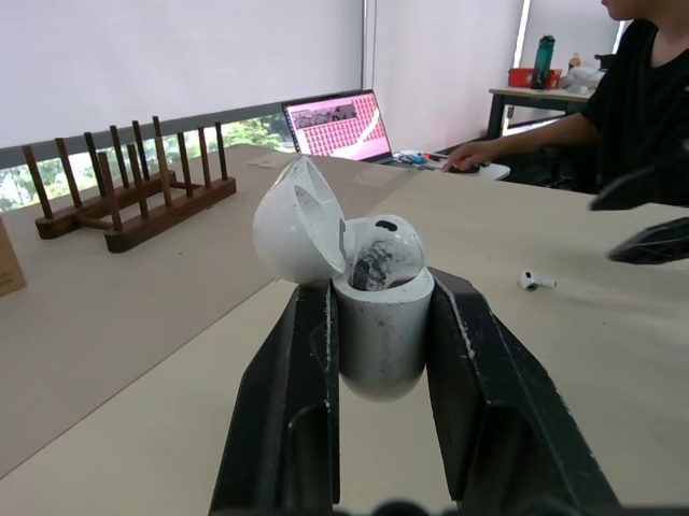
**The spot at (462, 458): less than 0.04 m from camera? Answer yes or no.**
No

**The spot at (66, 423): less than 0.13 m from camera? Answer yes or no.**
No

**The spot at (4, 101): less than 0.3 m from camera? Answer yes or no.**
No

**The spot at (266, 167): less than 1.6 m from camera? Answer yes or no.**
Yes

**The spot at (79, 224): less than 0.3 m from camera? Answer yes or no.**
No

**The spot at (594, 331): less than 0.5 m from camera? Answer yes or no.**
Yes

